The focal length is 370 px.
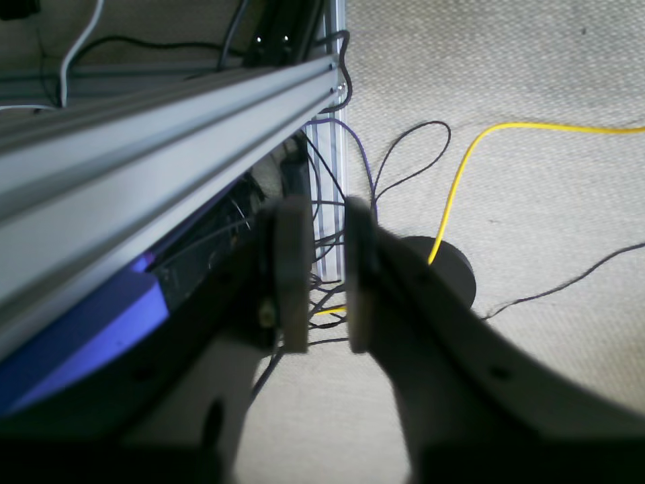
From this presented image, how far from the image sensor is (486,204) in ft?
2.12

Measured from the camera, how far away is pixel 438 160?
24.67 inches

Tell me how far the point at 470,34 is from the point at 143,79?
542 millimetres

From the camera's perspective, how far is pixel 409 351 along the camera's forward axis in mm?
77

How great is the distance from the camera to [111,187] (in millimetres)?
157

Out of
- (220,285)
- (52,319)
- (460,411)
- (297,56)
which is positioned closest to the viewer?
(460,411)

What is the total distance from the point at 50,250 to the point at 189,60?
23.75 inches

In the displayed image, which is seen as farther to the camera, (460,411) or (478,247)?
(478,247)

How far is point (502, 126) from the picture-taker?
1.896 feet

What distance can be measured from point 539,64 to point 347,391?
0.84m

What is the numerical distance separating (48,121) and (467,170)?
23.56 inches

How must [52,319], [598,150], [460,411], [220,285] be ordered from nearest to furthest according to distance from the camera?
1. [460,411]
2. [220,285]
3. [52,319]
4. [598,150]

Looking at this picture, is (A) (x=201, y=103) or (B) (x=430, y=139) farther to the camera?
(B) (x=430, y=139)

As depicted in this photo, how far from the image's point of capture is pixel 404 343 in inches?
3.09

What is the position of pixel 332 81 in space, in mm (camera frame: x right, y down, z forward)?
(15, -223, 512)

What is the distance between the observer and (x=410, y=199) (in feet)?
2.20

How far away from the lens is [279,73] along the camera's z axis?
1.080ft

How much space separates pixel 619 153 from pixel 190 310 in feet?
2.30

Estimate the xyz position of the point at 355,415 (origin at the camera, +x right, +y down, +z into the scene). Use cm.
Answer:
(9.4, 48.9, 103.8)

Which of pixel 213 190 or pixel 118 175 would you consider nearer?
pixel 118 175

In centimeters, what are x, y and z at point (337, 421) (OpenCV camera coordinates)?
(4.4, 52.2, 107.0)

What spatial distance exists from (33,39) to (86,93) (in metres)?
0.13

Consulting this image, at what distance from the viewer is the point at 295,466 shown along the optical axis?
4.078ft
